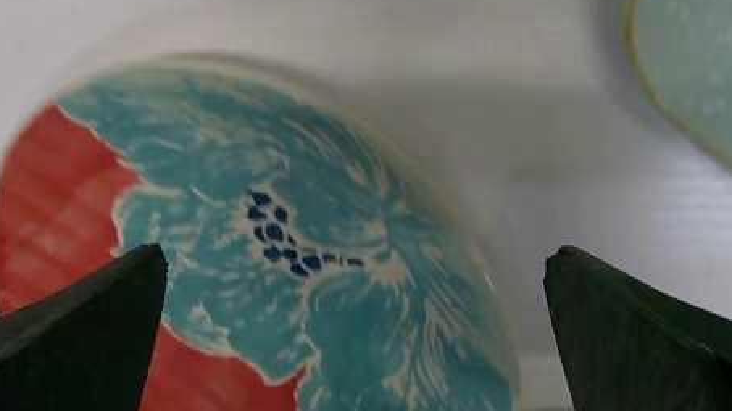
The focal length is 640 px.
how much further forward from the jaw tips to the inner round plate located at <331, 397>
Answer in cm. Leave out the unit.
1.1

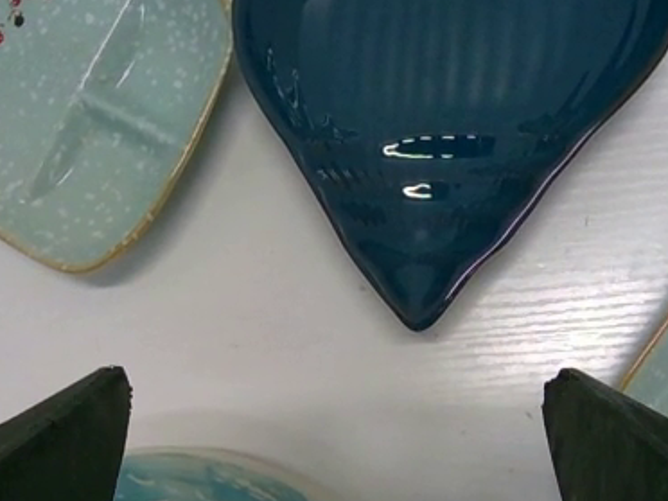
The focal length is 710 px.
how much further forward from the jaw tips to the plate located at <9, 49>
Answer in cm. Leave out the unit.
22.2

